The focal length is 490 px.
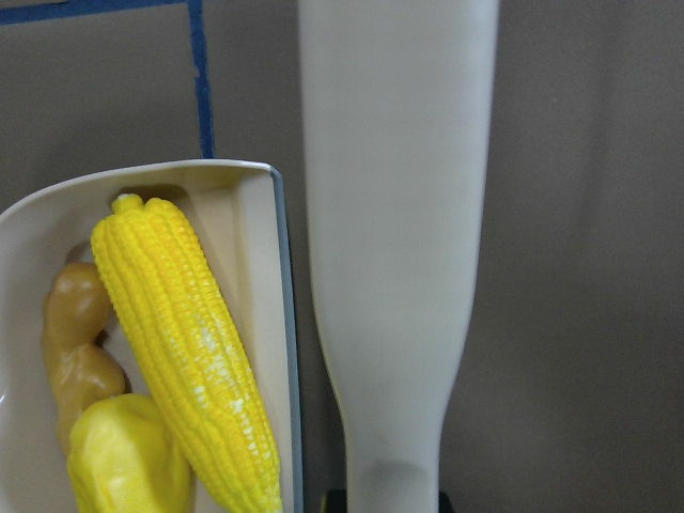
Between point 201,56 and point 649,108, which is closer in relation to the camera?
point 649,108

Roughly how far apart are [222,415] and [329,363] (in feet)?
0.517

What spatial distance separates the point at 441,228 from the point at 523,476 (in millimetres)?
266

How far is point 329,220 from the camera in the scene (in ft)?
0.356

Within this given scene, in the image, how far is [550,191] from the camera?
268 mm

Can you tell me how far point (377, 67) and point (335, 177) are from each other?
24 millimetres

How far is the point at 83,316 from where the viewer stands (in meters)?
0.283

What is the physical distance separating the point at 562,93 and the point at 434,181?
194 millimetres

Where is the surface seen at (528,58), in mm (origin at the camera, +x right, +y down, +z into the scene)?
(96, -102, 256)

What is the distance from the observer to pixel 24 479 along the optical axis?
0.295 meters

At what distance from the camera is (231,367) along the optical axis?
26.0cm

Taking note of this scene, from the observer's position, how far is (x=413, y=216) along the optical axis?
0.337 feet

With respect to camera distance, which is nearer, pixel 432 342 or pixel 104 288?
pixel 432 342

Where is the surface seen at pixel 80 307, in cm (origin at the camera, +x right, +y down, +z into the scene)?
(-15.0, 3.0, 28.1)

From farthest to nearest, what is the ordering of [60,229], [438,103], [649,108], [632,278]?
[60,229], [632,278], [649,108], [438,103]

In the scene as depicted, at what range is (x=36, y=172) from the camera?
1.143 feet

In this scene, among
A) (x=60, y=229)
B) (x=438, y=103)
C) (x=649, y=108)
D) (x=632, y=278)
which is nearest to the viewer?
(x=438, y=103)

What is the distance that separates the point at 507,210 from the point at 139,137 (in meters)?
0.235

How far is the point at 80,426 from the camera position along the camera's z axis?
26.4 centimetres

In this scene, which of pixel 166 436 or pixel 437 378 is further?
pixel 166 436

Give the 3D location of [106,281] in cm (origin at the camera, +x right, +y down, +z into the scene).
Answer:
(-12.5, 1.4, 26.1)

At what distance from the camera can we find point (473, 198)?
107 millimetres

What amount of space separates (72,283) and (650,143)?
0.321 meters
